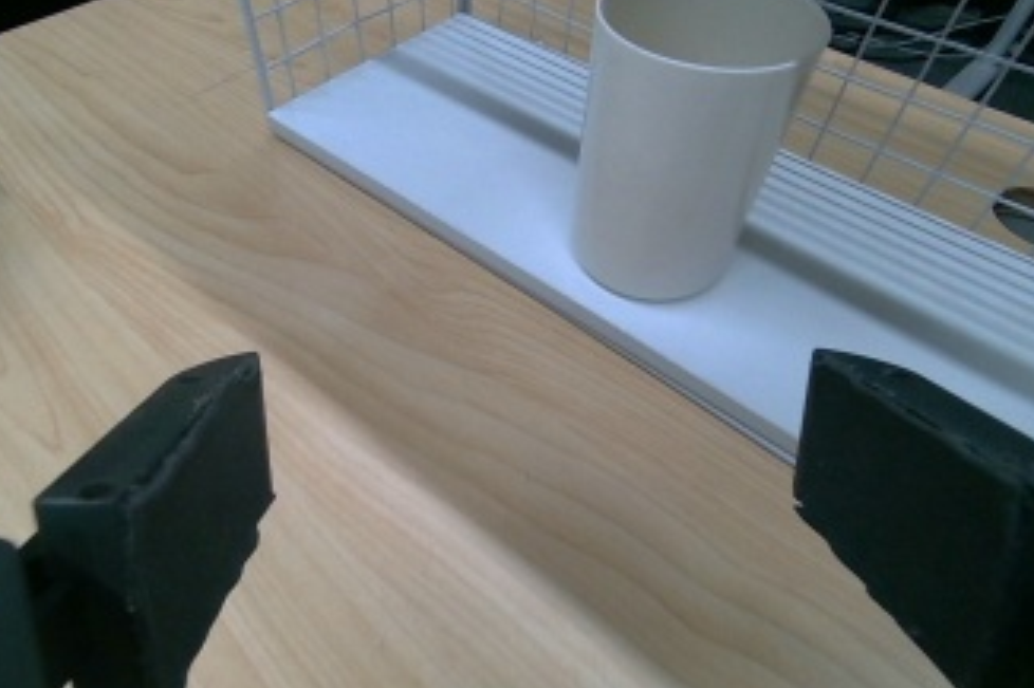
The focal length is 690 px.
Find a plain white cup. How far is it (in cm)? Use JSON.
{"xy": [712, 36], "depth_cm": 25.0}
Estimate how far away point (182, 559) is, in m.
0.07
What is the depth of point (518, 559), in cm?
22.7
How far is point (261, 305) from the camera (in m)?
0.30
